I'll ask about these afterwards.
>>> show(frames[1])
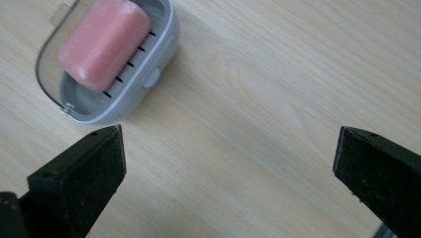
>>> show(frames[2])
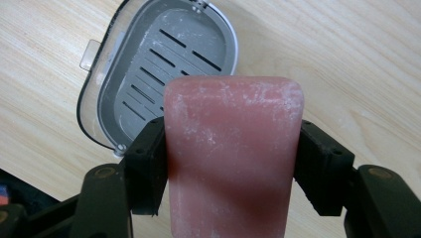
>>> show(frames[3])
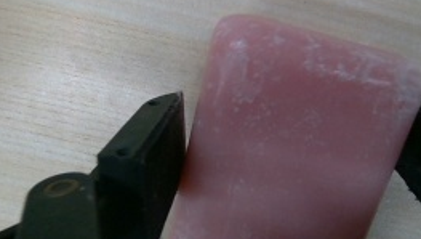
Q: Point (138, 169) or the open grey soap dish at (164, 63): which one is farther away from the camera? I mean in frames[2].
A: The open grey soap dish at (164, 63).
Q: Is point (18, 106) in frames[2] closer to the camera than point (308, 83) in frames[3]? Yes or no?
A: No.
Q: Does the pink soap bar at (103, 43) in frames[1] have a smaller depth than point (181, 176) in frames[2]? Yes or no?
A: No.
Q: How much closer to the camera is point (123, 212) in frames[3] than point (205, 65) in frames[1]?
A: 15.9 cm.
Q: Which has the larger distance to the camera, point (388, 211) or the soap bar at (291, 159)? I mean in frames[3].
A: Point (388, 211).
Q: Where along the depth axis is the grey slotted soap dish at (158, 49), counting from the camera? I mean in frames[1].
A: 17.9 cm.
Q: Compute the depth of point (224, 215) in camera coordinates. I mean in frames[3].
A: 7.8 cm.
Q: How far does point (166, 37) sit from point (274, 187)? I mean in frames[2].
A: 12.9 cm.
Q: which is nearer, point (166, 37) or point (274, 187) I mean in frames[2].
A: Point (274, 187).
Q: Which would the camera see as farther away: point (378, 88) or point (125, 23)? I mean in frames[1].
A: Point (378, 88).
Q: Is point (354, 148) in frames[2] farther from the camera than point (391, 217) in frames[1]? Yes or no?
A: Yes.
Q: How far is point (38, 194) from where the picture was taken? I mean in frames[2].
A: 26.0 cm.
